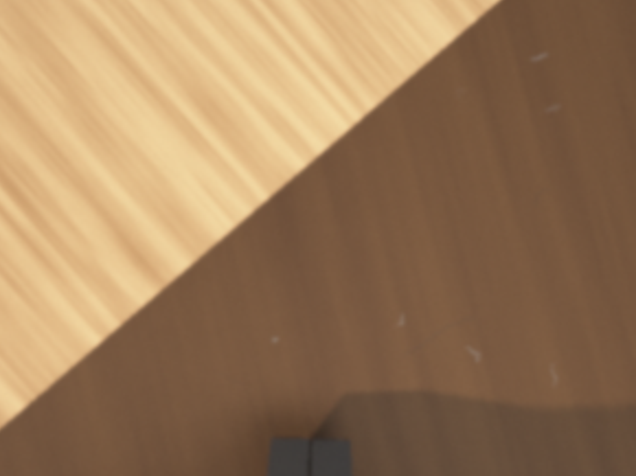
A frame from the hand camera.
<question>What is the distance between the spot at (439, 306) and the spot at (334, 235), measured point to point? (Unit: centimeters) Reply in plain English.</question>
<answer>Roughly 3.1 cm.</answer>
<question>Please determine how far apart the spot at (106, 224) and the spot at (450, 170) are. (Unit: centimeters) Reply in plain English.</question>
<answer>The distance is about 8.5 cm.</answer>
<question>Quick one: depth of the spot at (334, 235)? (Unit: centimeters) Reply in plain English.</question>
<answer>Depth: 12.1 cm.</answer>
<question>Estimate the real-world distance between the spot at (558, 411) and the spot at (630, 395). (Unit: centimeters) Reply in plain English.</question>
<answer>Approximately 1.9 cm.</answer>
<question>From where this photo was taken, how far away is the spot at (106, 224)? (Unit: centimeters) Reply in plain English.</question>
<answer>It's about 11.5 cm away.</answer>
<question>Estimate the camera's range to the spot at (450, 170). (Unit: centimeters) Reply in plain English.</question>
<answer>The spot at (450, 170) sits about 12.7 cm away.</answer>
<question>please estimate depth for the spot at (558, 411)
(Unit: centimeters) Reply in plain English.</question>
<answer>Approximately 11.9 cm.</answer>
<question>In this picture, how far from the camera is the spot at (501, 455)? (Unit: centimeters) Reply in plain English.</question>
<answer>Roughly 11.5 cm.</answer>
